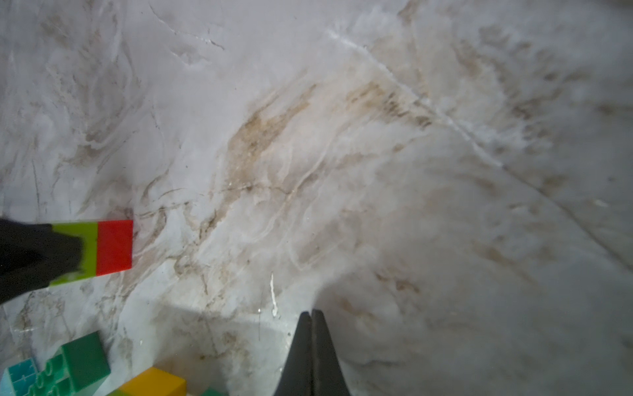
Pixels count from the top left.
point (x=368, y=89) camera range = 0.093 m.
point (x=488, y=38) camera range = 0.077 m.
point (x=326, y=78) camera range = 0.101 m.
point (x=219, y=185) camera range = 0.124 m.
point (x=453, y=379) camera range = 0.078 m.
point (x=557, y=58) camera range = 0.070 m.
